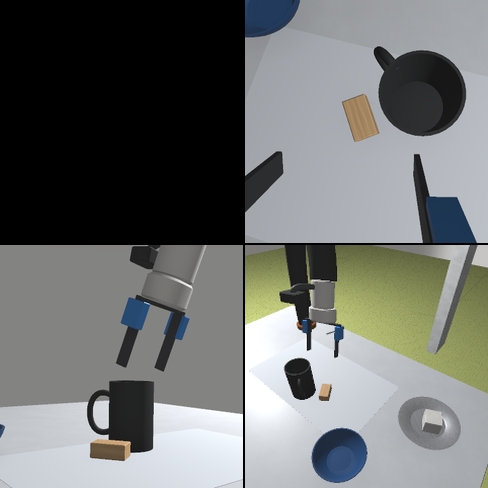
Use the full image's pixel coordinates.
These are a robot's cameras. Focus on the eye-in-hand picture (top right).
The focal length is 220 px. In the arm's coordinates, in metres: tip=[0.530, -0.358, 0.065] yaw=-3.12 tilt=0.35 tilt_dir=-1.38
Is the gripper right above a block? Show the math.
Block: at (360, 117)
Going straight down, the gripper lands at: (376, 149)
Offset right in the picture ≈ -0.019 m
Offset up in the picture ≈ 0.039 m
Picture right, in the arm's axes = (cos(yaw), sin(yaw)) = (cos(-3.12), sin(-3.12)) = (-1.000, -0.022)
Picture up, in the arm's axes = (-sin(yaw), cos(yaw)) = (0.022, -1.000)
Move = offset right × picture right + offset up × picture up = -0.019 × (-1.000, -0.022) + 0.039 × (0.022, -1.000) = (0.020, -0.039) m
Goal = tip + move = (0.530, -0.358) + (0.020, -0.039) = (0.550, -0.397) m
Distance to move = √(0.020² + (-0.039)²) = 0.044 m
Lined up (within 0.02 m)? 0.044 ≥ 0.02, so no
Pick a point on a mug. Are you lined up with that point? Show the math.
Mug: at (420, 91)
Going straight down, the gripper lands at: (376, 149)
Offset right in the picture ≈ 0.058 m
Offset up in the picture ≈ 0.078 m
Picture right, in the arm's axes = (cos(yaw), sin(yaw)) = (cos(-3.12), sin(-3.12)) = (-1.000, -0.022)
Picture up, in the arm's axes = (-sin(yaw), cos(yaw)) = (0.022, -1.000)
Move = offset right × picture right + offset up × picture up = 0.058 × (-1.000, -0.022) + 0.078 × (0.022, -1.000) = (-0.056, -0.079) m
Goal = tip + move = (0.530, -0.358) + (-0.056, -0.079) = (0.474, -0.437) m
Distance to move = √((-0.056)² + (-0.079)²) = 0.097 m
Lined up (within 0.02 m)? 0.097 ≥ 0.02, so no
